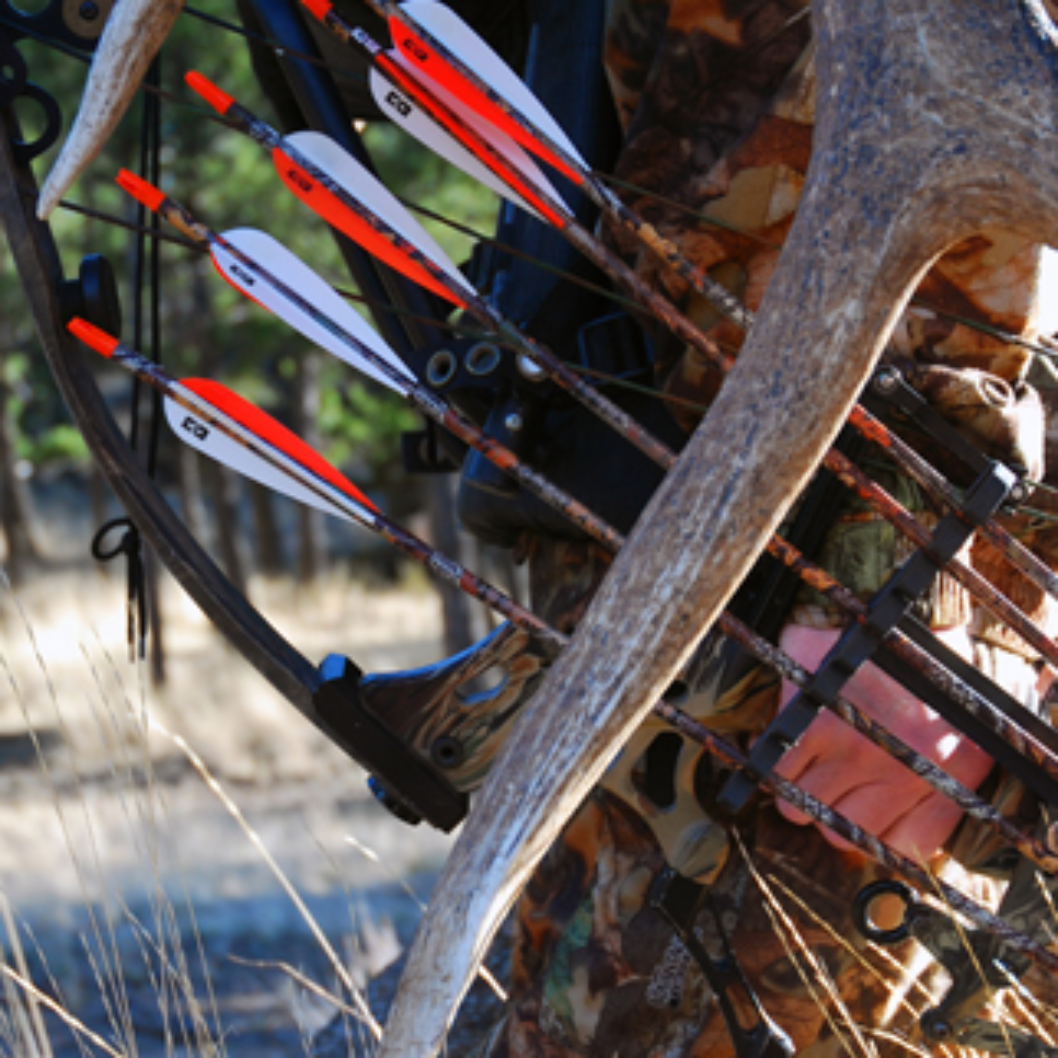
the white arrow fletching at 251,461 depth: 896 millimetres.
the red arrow fletching at 474,96 or the spot at 826,382 farther away: The red arrow fletching at 474,96.
depth of the spot at 1023,330: 834 millimetres.
depth to the spot at 668,57: 862 millimetres.
